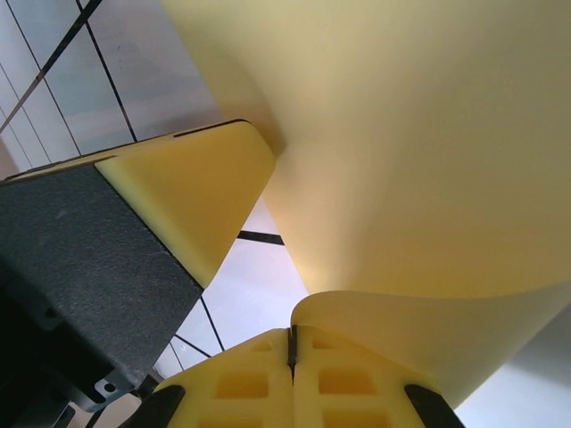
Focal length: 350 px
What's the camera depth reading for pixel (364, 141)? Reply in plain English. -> Pixel (364, 141) lies at roughly 0.082 meters from the camera.
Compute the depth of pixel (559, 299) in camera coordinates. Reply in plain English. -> The camera is separated from pixel (559, 299) by 0.067 meters.
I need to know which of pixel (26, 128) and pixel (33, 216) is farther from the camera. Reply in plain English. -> Between pixel (26, 128) and pixel (33, 216), the greater distance from the camera belongs to pixel (26, 128).
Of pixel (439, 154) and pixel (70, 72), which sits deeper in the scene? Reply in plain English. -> Between pixel (439, 154) and pixel (70, 72), the object deeper in the scene is pixel (70, 72).
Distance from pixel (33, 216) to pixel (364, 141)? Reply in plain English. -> From pixel (364, 141) to pixel (33, 216) it is 0.072 meters.
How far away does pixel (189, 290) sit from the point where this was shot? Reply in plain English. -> Seen from the camera, pixel (189, 290) lies at a depth of 0.081 meters.
